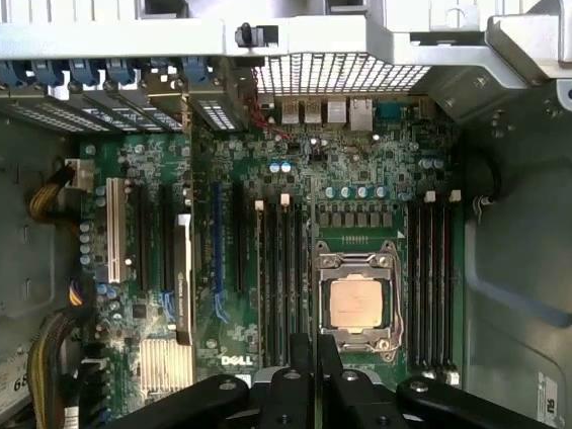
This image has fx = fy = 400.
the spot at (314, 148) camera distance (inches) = 13.1
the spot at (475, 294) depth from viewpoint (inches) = 12.4
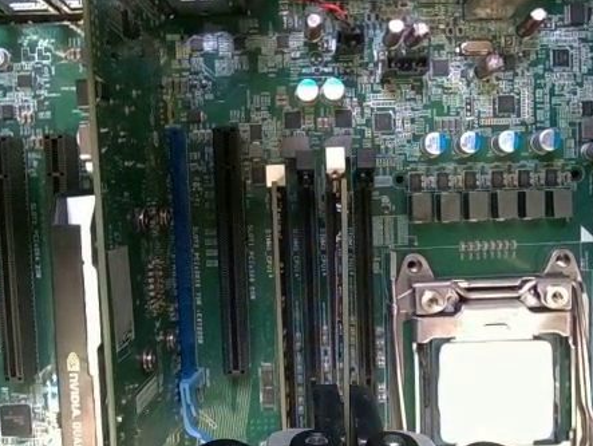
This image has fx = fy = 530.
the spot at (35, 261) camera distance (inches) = 7.8
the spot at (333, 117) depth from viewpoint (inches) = 7.7
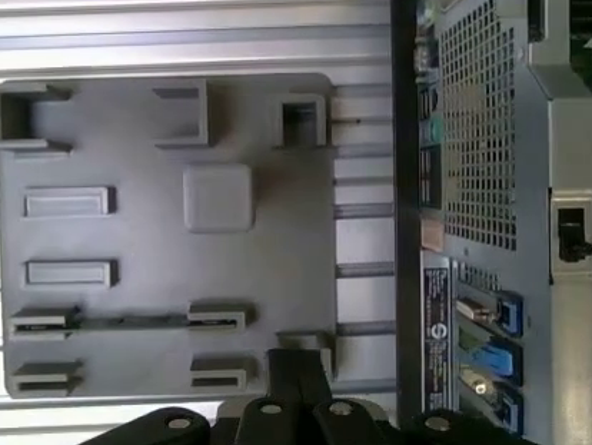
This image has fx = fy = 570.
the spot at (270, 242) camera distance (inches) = 14.5
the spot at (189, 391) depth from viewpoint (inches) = 14.5
